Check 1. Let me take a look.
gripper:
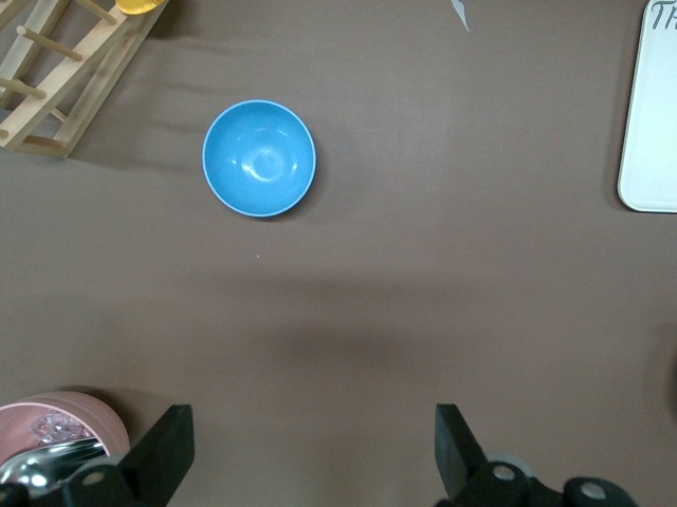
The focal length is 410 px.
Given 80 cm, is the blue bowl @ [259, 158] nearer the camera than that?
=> Yes.
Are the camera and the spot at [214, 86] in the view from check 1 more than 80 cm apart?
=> No.
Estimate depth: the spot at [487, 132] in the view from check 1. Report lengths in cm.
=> 51.5
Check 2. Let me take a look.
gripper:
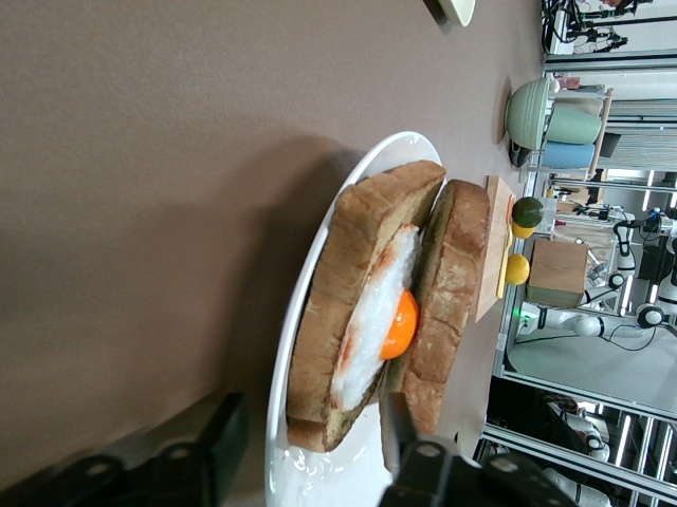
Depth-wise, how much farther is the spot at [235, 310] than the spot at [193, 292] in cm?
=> 2.1
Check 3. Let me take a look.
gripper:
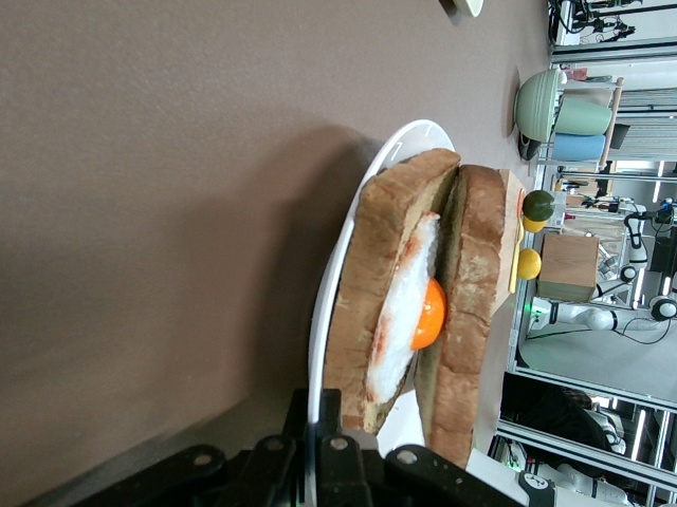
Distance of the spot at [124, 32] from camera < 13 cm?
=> Yes.
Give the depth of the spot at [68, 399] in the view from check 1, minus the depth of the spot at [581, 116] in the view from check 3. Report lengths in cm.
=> -39.5
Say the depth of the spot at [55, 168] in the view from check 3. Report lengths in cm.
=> 8.6
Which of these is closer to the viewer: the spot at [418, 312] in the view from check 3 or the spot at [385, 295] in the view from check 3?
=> spot at [385, 295] in the view from check 3
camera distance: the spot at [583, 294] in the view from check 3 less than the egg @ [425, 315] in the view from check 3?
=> No.
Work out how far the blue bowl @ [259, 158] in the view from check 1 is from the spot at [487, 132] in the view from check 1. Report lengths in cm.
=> 29.0
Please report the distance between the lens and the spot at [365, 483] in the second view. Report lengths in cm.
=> 25.0
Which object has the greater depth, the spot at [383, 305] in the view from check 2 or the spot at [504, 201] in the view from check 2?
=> spot at [504, 201] in the view from check 2
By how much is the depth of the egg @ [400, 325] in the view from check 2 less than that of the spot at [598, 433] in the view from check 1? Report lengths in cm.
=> 39.6
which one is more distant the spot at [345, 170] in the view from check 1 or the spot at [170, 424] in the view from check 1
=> spot at [345, 170] in the view from check 1
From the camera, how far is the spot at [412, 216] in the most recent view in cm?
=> 14.2
